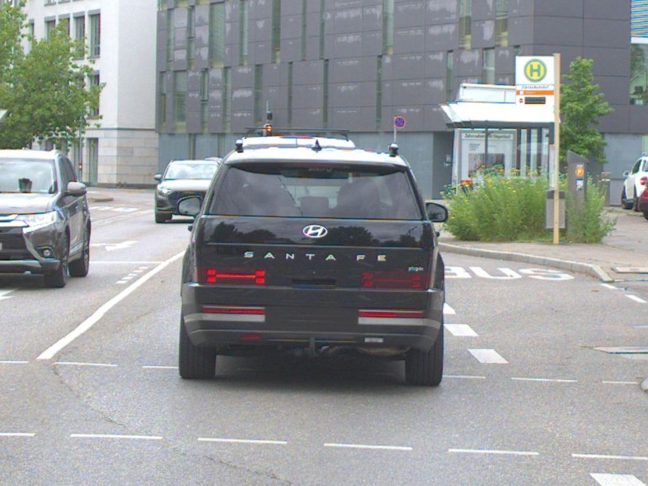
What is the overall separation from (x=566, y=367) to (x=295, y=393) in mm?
3588

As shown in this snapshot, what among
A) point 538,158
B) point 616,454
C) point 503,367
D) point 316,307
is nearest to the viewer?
point 616,454

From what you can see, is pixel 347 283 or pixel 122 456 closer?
pixel 122 456

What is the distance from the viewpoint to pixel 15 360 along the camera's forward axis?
19.0 m

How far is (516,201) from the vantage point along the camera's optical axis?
153 ft

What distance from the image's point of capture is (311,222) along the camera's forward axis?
1601cm

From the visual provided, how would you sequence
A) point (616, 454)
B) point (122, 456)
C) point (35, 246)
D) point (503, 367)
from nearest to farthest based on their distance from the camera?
point (122, 456), point (616, 454), point (503, 367), point (35, 246)

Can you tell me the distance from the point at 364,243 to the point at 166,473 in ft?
13.7

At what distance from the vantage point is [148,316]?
24.3m

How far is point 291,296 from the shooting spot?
16.0 meters

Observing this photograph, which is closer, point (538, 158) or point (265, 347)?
point (265, 347)

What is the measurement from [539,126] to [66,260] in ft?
71.3

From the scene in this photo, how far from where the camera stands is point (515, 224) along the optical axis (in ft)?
153

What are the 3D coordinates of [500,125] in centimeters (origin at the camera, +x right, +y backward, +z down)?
(361, -4910, -238)

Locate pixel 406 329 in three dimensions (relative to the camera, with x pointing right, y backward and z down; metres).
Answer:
(0.55, -16.15, 0.58)

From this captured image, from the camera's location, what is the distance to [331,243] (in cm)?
1591

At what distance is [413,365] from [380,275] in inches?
30.3

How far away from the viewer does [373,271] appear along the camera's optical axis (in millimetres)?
15949

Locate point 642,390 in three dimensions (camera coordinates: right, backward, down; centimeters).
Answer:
(239, -1806, 110)

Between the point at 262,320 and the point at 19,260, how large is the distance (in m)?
13.0

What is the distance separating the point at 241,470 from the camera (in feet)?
40.3

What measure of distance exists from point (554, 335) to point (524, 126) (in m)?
25.7

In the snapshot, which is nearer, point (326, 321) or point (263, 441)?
point (263, 441)
